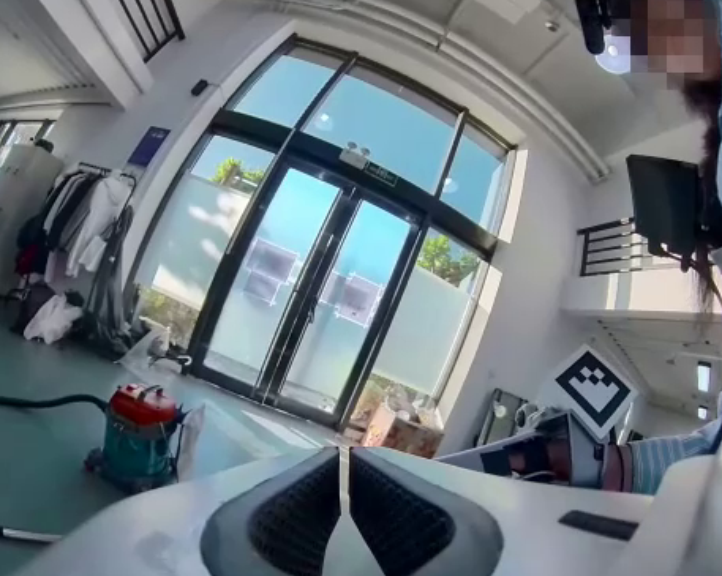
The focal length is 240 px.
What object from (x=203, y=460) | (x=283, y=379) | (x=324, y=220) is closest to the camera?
(x=203, y=460)

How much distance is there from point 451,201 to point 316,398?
2.618 meters

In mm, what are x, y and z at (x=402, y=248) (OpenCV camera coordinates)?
(427, -416, 2519)

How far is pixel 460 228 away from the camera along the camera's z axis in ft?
8.697

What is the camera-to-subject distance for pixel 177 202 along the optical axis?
204.5 cm

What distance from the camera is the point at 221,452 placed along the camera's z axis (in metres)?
1.086

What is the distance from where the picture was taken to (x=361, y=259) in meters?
2.397

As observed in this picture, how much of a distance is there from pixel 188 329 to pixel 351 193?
2.118 metres

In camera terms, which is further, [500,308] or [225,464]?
[500,308]

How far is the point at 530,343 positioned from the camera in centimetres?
241.2

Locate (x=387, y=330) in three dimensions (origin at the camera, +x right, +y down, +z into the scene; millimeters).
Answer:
(271, 420, 2345)

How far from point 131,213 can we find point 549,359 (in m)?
4.537

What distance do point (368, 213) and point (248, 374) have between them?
6.573 feet

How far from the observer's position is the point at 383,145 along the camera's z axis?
2541 millimetres

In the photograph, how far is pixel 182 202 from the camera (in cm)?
206.2

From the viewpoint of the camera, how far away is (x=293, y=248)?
2251mm

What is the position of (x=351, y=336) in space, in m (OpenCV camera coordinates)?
(-0.090, 0.474, 2.280)

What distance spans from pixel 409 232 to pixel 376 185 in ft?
1.972

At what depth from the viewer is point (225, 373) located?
197.4 centimetres

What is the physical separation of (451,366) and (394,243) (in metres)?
1.456

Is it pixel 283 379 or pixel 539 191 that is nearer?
pixel 283 379

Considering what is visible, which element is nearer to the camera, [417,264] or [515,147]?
[417,264]

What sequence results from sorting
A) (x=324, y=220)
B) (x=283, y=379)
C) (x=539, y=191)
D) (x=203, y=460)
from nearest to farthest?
1. (x=203, y=460)
2. (x=283, y=379)
3. (x=324, y=220)
4. (x=539, y=191)
